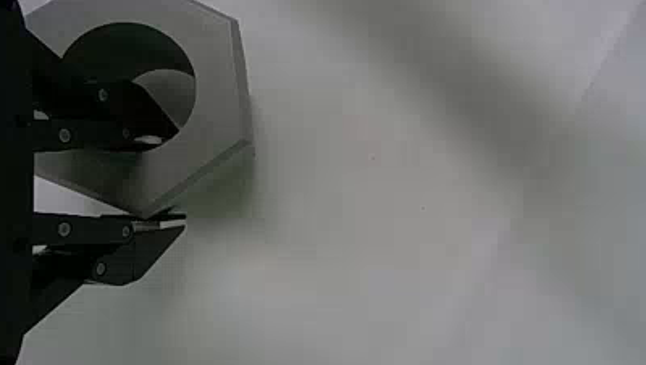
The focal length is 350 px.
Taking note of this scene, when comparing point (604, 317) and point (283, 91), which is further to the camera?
point (604, 317)

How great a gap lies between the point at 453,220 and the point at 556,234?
8.9 centimetres

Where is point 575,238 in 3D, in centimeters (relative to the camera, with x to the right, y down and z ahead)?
(19.5, 4.3, 26.5)

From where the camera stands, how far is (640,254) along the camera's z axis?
0.907ft

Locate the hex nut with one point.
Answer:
(210,83)

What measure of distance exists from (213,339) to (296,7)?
219 mm

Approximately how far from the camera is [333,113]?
0.234 metres

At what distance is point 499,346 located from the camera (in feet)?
0.781

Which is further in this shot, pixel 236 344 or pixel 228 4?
pixel 228 4

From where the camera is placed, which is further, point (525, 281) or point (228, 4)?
point (525, 281)

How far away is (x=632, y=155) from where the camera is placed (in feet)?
0.950

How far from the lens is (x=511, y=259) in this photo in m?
0.250

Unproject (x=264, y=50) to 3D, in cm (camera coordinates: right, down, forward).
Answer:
(-3.9, -8.7, 22.9)

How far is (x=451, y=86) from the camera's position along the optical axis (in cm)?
26.0

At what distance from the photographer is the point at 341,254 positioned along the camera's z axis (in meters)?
0.221

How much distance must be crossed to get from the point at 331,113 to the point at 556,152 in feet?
0.605

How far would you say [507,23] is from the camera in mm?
282

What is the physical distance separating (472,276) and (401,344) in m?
0.069
